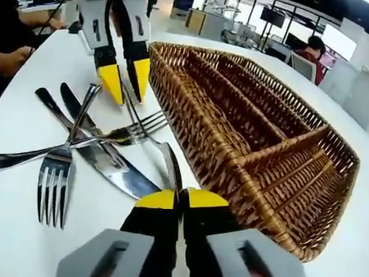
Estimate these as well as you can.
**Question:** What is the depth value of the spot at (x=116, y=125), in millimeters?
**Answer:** 179 mm.

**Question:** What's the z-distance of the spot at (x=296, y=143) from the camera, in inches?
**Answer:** 6.7 in.

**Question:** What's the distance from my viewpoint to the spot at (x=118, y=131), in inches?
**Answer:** 6.8 in.

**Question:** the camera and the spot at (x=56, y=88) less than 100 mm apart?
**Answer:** Nope.

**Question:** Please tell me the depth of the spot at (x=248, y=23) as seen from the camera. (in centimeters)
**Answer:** 447.4 cm.

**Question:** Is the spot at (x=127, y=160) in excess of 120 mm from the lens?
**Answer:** Yep.

